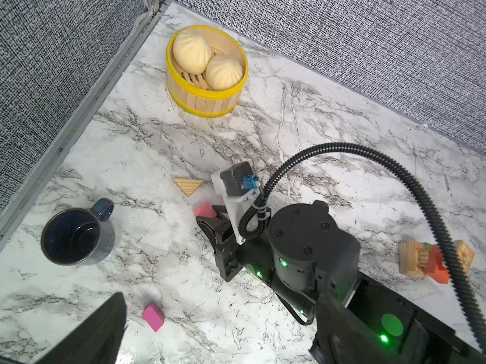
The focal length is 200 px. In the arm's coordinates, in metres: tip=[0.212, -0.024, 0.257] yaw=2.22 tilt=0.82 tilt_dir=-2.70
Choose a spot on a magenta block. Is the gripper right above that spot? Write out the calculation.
Magenta block: at (152, 315)
Going straight down, the gripper lands at: (184, 276)
Gap right in the image ~ -0.041 m
Gap up in the image ~ -0.046 m
Image right, in the arm's axes = (cos(yaw), sin(yaw)) = (cos(2.22), sin(2.22)) = (-0.605, 0.797)
Image up, in the arm's axes = (-sin(yaw), cos(yaw)) = (-0.797, -0.605)
Move = gap right * image right + gap up * image up = -0.041 * (-0.605, 0.797) + (-0.046) * (-0.797, -0.605) = (0.061, -0.005) m
New position = tip + move = (0.212, -0.024) + (0.061, -0.005) = (0.273, -0.029) m
Distance to move = sqrt(0.061**2 + (-0.005)**2) = 0.061 m
Lined up (within 0.02 m)? 0.061 >= 0.02, so no
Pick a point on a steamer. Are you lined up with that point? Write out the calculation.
Steamer: at (206, 101)
Going straight down, the gripper lands at: (184, 276)
Gap right in the image ~ 0.024 m
Gap up in the image ~ 0.288 m
Image right, in the arm's axes = (cos(yaw), sin(yaw)) = (cos(2.22), sin(2.22)) = (-0.605, 0.797)
Image up, in the arm's axes = (-sin(yaw), cos(yaw)) = (-0.797, -0.605)
Move = gap right * image right + gap up * image up = 0.024 * (-0.605, 0.797) + 0.288 * (-0.797, -0.605) = (-0.244, -0.155) m
New position = tip + move = (0.212, -0.024) + (-0.244, -0.155) = (-0.032, -0.179) m
Distance to move = sqrt((-0.244)**2 + (-0.155)**2) = 0.289 m
Lined up (within 0.02 m)? 0.289 >= 0.02, so no
